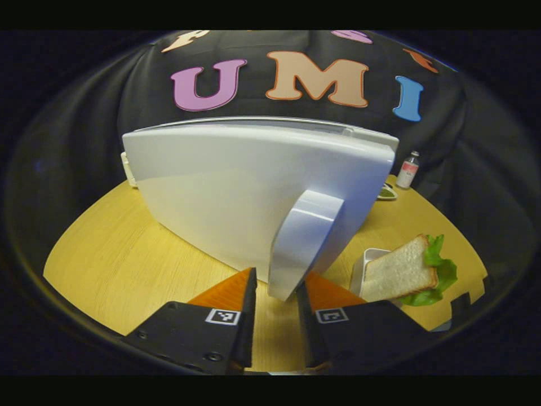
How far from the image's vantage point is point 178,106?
0.541 meters

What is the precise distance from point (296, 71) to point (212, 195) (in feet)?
1.896

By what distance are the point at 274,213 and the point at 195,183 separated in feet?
0.258

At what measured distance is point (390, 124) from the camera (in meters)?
0.512

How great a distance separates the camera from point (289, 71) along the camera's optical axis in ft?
1.430

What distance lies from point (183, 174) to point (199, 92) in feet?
1.951

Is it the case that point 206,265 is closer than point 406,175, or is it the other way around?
point 206,265

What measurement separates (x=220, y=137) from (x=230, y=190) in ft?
0.143

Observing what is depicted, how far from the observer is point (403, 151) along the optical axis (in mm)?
551

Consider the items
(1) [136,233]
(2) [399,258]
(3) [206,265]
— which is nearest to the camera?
(2) [399,258]

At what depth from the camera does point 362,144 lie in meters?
0.068

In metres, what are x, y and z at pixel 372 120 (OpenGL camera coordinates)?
(0.372, 0.344, -0.518)

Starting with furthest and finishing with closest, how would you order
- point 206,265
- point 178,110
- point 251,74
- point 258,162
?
point 178,110
point 251,74
point 206,265
point 258,162

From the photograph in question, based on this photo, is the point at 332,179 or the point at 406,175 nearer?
the point at 332,179

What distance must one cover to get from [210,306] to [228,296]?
0.015 meters

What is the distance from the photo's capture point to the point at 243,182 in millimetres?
113

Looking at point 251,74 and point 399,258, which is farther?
point 251,74

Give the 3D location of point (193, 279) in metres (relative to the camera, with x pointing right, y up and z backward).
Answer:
(-0.123, -0.135, -0.241)

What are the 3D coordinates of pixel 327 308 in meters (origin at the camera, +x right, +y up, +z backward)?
(0.029, -0.062, -0.075)

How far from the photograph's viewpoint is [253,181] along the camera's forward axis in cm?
10.8

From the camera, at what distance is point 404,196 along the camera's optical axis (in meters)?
0.481

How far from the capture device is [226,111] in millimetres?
553
